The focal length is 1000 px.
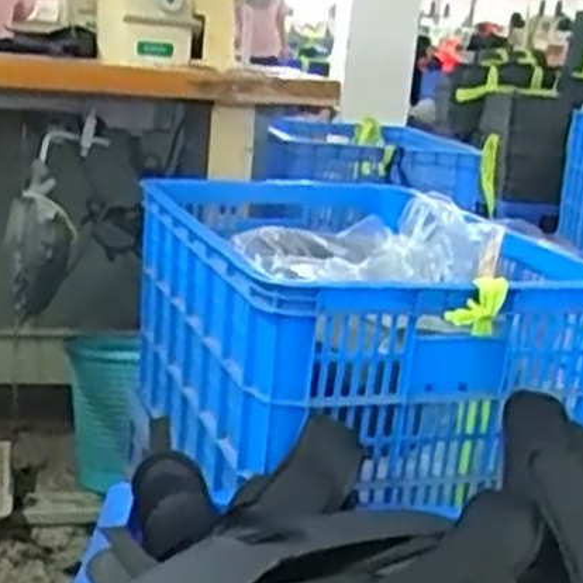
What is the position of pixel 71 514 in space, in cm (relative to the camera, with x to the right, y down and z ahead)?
(-36.3, 36.8, 163.6)

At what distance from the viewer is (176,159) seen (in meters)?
1.702

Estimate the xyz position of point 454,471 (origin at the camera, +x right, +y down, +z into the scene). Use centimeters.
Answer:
(16.6, 18.4, 102.8)

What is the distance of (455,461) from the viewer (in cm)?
102.6

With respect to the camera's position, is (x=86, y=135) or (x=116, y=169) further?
(x=116, y=169)

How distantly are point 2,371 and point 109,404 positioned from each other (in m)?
0.288

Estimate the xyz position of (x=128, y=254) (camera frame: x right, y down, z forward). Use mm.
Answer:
(-306, -70, 1869)

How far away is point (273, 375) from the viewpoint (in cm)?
92.7

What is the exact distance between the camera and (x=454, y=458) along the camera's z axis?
102.8 cm

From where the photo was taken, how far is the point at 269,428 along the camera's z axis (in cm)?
95.5

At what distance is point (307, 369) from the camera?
935mm

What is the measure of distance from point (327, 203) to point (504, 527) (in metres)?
0.761

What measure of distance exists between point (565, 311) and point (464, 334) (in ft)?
0.358

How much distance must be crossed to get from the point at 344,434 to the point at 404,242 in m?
0.386

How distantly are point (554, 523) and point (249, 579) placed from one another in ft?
0.889

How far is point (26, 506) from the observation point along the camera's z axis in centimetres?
163.5

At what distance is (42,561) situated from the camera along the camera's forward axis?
1.510 m

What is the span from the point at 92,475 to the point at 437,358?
88.4 cm

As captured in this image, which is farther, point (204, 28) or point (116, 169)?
point (116, 169)

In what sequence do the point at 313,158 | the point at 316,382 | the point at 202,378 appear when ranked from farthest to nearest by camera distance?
the point at 313,158
the point at 202,378
the point at 316,382

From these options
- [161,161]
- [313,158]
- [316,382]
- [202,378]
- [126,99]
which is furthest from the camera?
[313,158]

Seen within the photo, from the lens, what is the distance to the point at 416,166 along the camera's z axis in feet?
6.644
